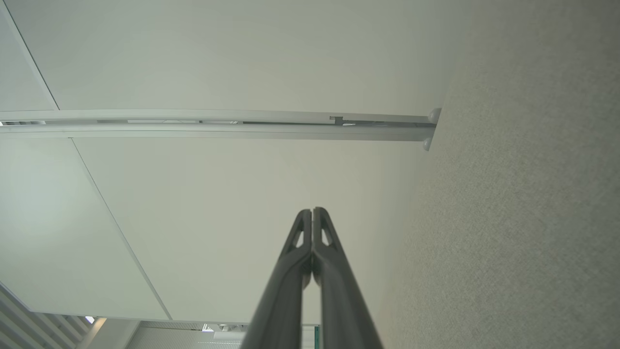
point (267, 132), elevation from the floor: 0.313 m.
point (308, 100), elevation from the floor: 0.203 m.
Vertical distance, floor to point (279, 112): 0.278 m.
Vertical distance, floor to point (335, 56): 0.143 m.
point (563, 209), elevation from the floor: 0.000 m.
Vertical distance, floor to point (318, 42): 0.184 m.
